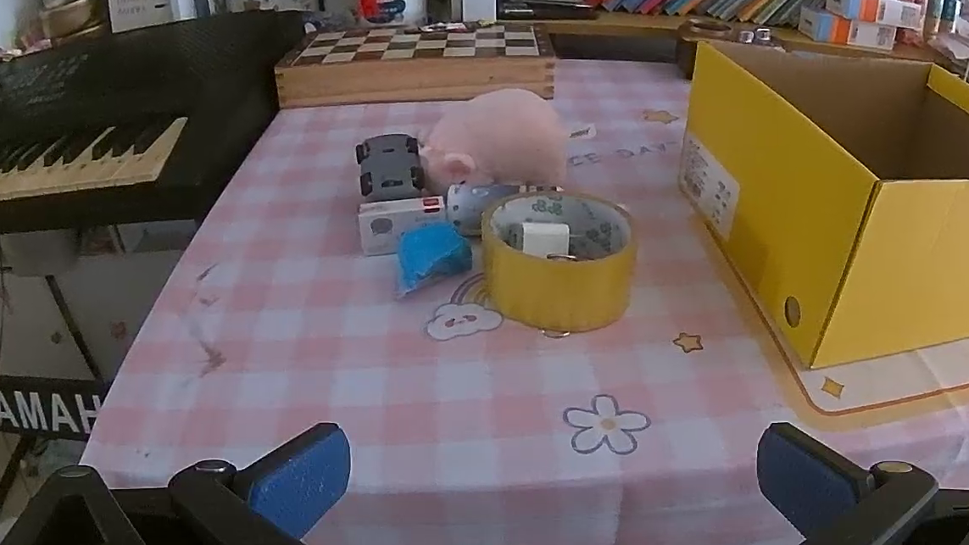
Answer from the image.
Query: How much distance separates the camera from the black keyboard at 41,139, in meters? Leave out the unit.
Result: 0.520
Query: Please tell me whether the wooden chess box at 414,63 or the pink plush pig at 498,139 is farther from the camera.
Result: wooden chess box
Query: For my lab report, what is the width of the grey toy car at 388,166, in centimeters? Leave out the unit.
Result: 4.2
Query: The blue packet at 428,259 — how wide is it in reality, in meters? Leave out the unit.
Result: 0.044
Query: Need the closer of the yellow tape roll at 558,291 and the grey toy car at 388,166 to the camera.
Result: yellow tape roll
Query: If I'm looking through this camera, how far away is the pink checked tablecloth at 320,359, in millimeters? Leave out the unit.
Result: 320
